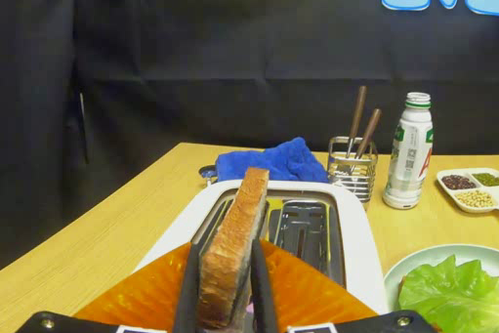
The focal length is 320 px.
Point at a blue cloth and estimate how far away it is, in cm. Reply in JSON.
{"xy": [290, 161], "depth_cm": 49.5}
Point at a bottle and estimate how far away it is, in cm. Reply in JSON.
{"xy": [416, 135], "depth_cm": 41.2}
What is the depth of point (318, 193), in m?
0.214
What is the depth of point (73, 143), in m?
0.919
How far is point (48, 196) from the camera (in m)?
0.811
